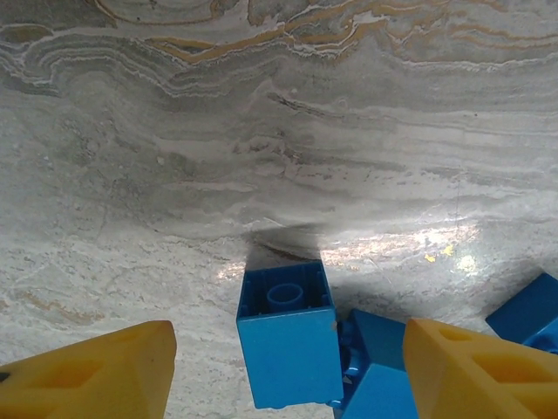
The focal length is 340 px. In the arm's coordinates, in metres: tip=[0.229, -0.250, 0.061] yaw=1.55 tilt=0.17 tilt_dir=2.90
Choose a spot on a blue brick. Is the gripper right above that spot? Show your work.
Blue brick: pixel (287, 340)
Where the gripper would land: (285, 295)
Gap right in the picture ≈ 0.000 m
Gap up in the picture ≈ -0.011 m
Picture right, in the arm's axes = (cos(yaw), sin(yaw)) = (cos(1.55), sin(1.55)) = (0.021, 1.000)
Picture up, in the arm's axes = (-sin(yaw), cos(yaw)) = (-1.000, 0.021)
Move = gap right · picture right + gap up · picture up = 0.000 · (0.021, 1.000) + (-0.011) · (-1.000, 0.021) = (0.011, 0.000) m
Target = tip + move = (0.229, -0.250) + (0.011, 0.000) = (0.240, -0.250) m
Distance to move = √(0.011² + 0.000²) = 0.011 m
Lined up (within 0.02 m)? 0.011 < 0.02, so yes
